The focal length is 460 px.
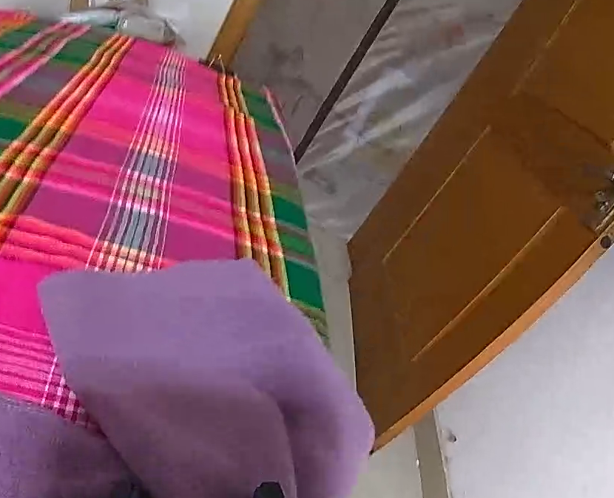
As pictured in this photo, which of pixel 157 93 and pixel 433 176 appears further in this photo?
pixel 433 176

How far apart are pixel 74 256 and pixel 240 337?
0.286ft

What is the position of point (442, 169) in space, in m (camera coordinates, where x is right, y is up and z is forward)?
(0.476, 0.296, 1.546)

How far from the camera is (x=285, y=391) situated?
0.535 feet

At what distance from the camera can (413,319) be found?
4.198ft

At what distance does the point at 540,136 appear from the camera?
1.100 m

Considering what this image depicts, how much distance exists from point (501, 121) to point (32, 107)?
4.418 feet

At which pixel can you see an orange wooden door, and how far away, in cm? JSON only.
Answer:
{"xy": [537, 154], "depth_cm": 108.5}

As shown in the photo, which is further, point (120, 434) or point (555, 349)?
point (555, 349)

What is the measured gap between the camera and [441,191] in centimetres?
148.8

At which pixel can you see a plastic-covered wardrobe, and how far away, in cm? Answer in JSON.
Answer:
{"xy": [388, 43], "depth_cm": 158.8}

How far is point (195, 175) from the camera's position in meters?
0.309

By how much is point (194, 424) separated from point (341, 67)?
1688mm

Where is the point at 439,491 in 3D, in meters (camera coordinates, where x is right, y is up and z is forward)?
(0.412, -0.648, 1.131)

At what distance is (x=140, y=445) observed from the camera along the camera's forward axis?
12.4 cm

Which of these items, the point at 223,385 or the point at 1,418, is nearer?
the point at 1,418

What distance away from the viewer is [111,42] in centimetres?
50.3

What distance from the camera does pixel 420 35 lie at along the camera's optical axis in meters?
1.571

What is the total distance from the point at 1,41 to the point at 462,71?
165.4 centimetres
